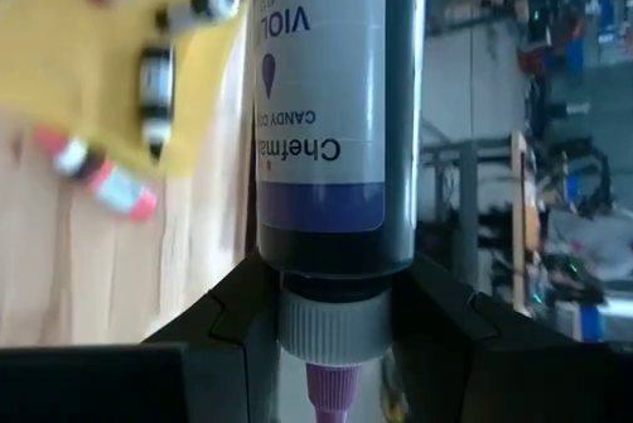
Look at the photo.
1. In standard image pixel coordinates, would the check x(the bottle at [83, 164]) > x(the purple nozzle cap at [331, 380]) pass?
no
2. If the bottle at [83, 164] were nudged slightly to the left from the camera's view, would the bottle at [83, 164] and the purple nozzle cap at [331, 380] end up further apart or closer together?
further apart
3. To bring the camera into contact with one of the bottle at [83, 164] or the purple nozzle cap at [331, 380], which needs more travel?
the bottle
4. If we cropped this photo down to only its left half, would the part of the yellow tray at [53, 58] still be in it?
yes
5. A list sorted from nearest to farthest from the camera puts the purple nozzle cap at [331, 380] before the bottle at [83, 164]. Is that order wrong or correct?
correct
